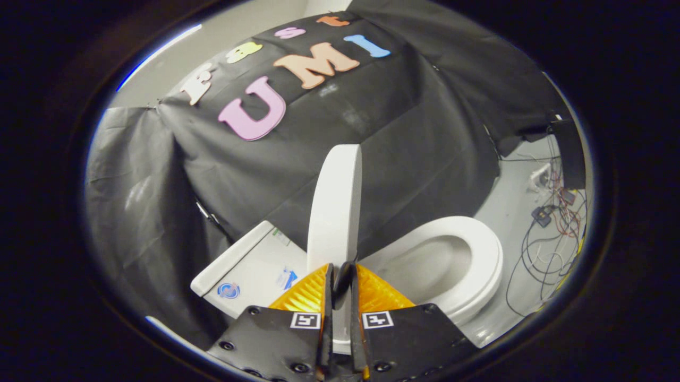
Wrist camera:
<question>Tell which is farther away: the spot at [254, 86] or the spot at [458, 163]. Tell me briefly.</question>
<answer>The spot at [458, 163].</answer>
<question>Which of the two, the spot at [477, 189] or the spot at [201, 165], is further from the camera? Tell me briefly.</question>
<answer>The farther one is the spot at [477, 189].</answer>
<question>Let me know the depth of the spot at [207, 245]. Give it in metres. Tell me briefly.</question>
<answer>It's 0.518 m away.</answer>
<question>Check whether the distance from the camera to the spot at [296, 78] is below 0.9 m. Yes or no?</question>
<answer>Yes.</answer>
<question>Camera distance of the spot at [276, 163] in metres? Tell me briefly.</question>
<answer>Approximately 0.653 m.</answer>
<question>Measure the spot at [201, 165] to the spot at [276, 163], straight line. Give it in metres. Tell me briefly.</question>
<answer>0.399 m or so.</answer>
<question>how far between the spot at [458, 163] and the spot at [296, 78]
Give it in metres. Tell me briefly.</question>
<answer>About 0.900 m apart.</answer>
